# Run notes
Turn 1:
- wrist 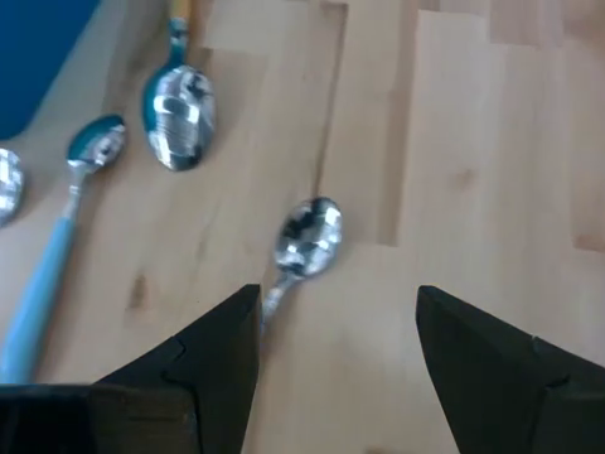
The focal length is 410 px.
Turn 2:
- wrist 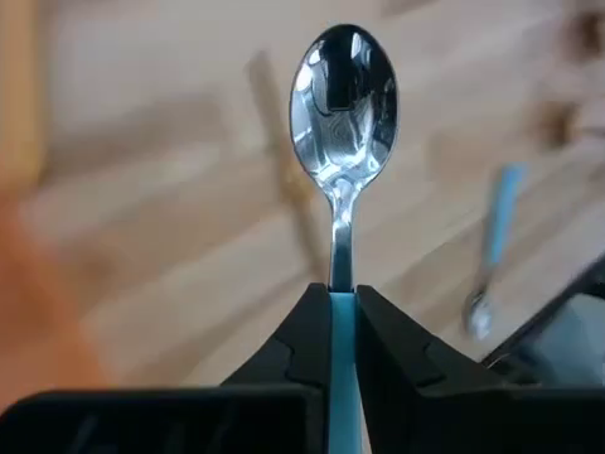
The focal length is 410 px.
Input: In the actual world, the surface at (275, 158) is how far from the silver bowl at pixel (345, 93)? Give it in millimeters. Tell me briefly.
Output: About 154 mm, straight-line.
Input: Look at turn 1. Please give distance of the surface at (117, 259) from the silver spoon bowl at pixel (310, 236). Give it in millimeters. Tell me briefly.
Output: 103 mm or so.
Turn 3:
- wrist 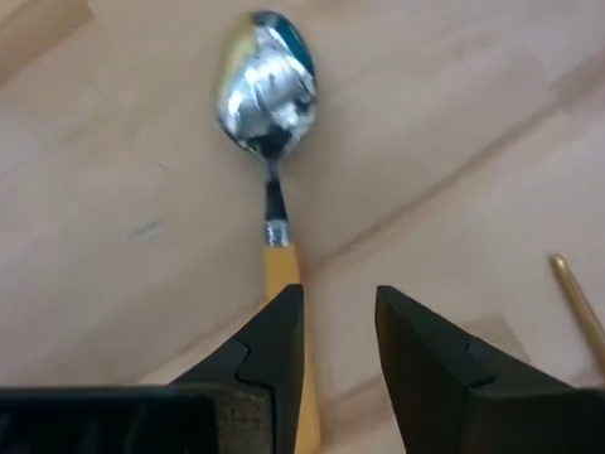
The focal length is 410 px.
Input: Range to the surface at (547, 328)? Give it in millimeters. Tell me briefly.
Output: About 174 mm.
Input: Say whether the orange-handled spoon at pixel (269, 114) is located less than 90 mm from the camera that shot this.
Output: no
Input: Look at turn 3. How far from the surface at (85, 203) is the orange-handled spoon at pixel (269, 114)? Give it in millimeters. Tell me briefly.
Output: 92 mm or so.
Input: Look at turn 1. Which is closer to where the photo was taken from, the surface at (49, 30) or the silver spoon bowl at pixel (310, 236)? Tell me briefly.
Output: The silver spoon bowl at pixel (310, 236), it seems.
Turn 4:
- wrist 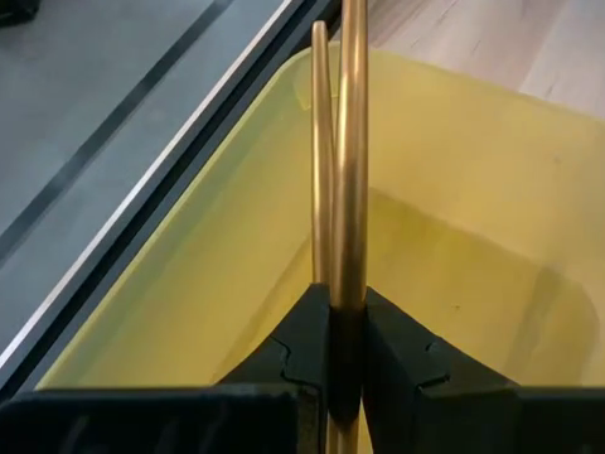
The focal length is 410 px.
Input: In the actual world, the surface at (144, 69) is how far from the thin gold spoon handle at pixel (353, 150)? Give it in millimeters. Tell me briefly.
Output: About 1643 mm.
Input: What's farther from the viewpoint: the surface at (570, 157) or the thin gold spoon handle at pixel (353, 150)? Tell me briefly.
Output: My answer is the surface at (570, 157).
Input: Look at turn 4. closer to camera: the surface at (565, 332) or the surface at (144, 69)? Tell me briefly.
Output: That would be the surface at (565, 332).
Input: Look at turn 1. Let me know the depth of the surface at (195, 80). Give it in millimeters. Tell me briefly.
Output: The depth is 231 mm.
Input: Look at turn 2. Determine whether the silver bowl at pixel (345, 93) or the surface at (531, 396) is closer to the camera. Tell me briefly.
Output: It's the surface at (531, 396).
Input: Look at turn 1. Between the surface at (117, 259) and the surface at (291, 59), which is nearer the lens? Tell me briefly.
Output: The surface at (117, 259) is closer.
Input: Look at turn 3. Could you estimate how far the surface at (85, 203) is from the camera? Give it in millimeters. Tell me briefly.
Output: Its depth is about 181 mm.
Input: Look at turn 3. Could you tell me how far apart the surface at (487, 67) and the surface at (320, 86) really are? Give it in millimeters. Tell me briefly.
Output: I'd say 69 mm.
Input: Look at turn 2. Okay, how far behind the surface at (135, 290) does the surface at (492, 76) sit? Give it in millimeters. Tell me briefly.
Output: Just about 107 mm.
